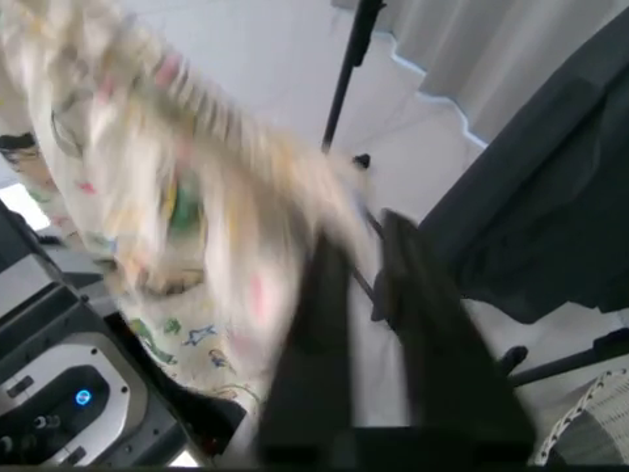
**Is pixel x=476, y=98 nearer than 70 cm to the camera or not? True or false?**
false

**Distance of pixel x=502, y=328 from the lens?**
115.9 cm

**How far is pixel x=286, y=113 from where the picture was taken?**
139.0 cm

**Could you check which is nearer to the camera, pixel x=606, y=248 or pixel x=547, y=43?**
pixel x=606, y=248

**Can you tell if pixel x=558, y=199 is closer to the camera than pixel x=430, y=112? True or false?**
true

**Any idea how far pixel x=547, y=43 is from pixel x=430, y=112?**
45.8 cm

